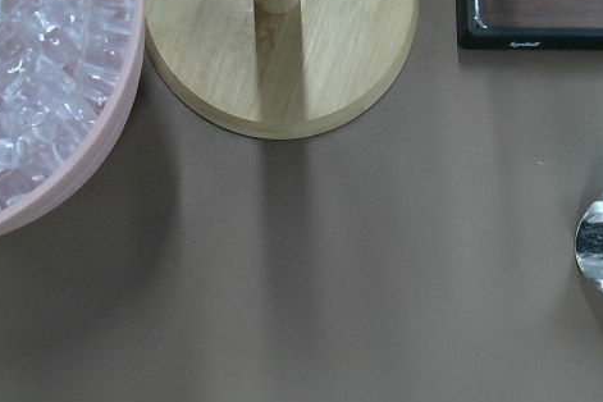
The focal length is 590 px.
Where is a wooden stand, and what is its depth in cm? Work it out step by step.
Location: (272, 58)
Edge pixels: (152, 59), (405, 59)
Apparent span = 405 - 152 = 253 px
True span ~ 13.5 cm
Distance from the camera = focal length * true span / apparent span = 590 * 13.5 / 253 = 31.5 cm
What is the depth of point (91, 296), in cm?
31.3
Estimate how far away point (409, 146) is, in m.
0.325
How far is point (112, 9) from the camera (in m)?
0.253
